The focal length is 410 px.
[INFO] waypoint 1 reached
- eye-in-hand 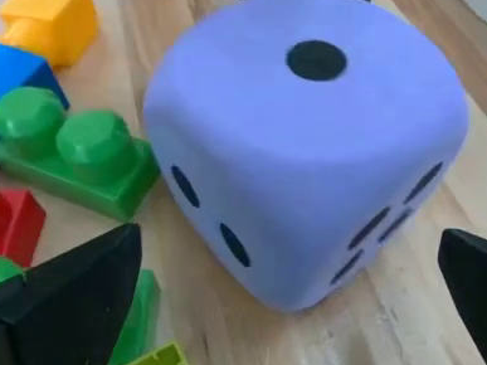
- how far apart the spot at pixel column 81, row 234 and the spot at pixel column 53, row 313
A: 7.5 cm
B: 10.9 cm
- B: 10.9 cm
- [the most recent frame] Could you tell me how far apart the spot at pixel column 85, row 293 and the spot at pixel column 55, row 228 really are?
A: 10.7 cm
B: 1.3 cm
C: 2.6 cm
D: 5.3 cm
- A: 10.7 cm
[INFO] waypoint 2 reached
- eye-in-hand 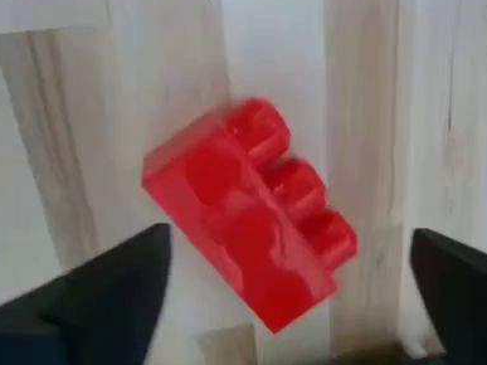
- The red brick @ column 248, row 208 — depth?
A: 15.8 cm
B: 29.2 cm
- A: 15.8 cm
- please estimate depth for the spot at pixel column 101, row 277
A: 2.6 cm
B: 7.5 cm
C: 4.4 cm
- B: 7.5 cm
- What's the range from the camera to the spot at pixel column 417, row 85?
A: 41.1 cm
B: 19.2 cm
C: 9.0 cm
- B: 19.2 cm
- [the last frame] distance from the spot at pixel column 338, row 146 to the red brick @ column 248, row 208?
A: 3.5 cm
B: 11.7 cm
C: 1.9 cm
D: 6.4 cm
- D: 6.4 cm
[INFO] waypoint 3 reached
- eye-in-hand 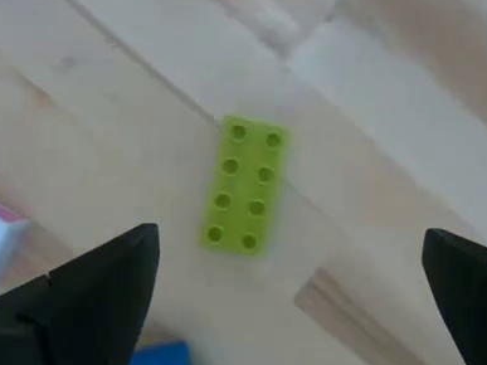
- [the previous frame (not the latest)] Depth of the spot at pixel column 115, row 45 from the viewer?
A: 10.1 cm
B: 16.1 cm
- B: 16.1 cm
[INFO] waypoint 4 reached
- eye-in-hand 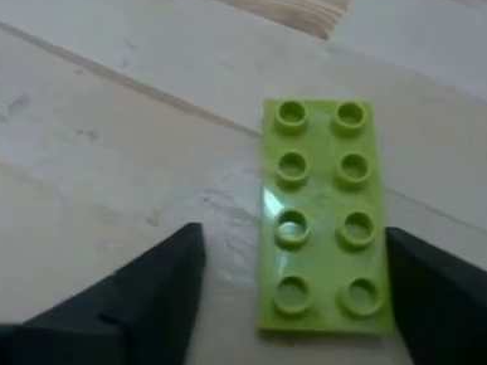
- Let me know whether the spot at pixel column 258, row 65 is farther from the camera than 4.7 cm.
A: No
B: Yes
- B: Yes
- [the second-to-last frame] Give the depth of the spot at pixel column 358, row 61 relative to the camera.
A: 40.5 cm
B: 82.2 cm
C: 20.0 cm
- C: 20.0 cm
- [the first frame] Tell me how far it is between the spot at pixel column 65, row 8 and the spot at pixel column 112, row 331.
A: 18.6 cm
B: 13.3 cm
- A: 18.6 cm
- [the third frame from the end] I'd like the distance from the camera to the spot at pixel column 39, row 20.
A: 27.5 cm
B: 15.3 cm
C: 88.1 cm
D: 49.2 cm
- B: 15.3 cm
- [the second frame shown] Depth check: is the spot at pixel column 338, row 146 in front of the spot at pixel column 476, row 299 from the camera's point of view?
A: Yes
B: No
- B: No
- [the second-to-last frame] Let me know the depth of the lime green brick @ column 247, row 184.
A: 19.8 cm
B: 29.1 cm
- A: 19.8 cm
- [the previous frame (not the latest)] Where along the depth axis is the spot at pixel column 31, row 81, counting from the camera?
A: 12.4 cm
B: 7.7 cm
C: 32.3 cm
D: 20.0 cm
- D: 20.0 cm
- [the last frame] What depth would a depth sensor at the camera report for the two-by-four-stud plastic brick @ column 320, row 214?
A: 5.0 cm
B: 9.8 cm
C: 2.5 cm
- B: 9.8 cm
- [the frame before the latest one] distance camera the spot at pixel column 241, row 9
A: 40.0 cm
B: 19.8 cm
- B: 19.8 cm
